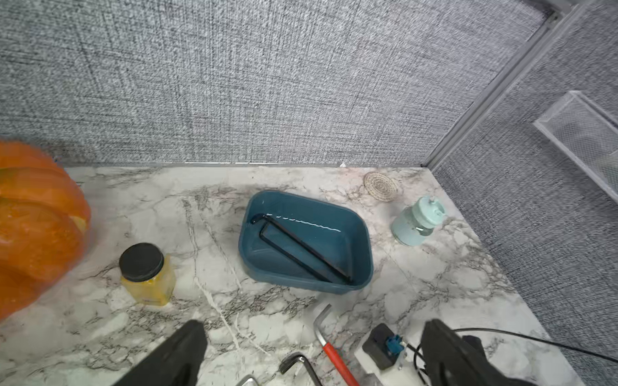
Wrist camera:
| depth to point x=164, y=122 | 45 centimetres. |
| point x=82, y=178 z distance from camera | 41 centimetres. |
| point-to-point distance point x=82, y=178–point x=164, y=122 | 17 centimetres. |
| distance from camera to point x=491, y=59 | 60 centimetres. |
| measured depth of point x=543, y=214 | 57 centimetres. |
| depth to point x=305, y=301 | 40 centimetres. |
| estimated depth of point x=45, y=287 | 27 centimetres. |
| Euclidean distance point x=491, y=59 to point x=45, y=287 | 95 centimetres. |
